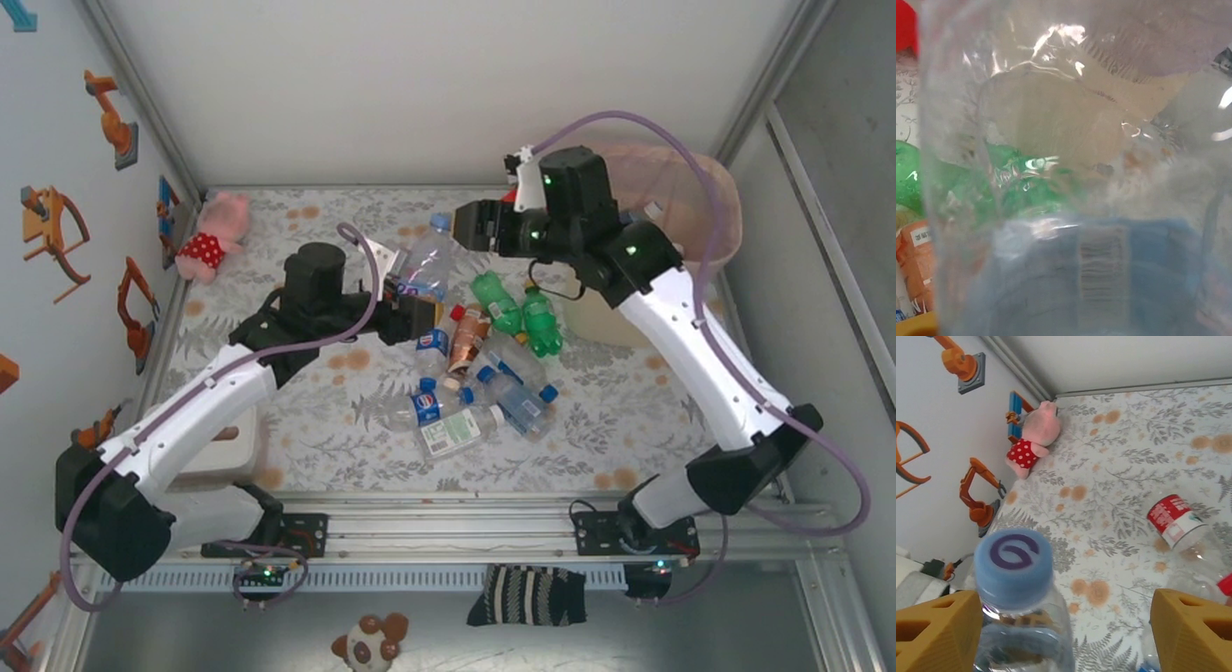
[request] How far are the green bottle at (912, 176) and pixel (903, 53) from each other (centimeters)? A rough figure will do. Use a full sentence.
[reply] The Euclidean distance from the green bottle at (912, 176) to pixel (903, 53) measures 27 centimeters.
[request] how far is it pixel (896, 217) to pixel (916, 327)
Measure in centimeters. A rough figure will do. Use a full sentence.
[reply] Pixel (916, 327) lies at a distance from pixel (896, 217) of about 32 centimeters.
[request] Need to know if the green bottle at (912, 176) is further from the camera than pixel (916, 327).
[reply] yes
[request] Checking: how far is pixel (901, 156) from pixel (897, 199) (centimeters)? A rough figure will do. Use a full sentence.
[reply] The 3D distance between pixel (901, 156) and pixel (897, 199) comes to 4 centimeters.
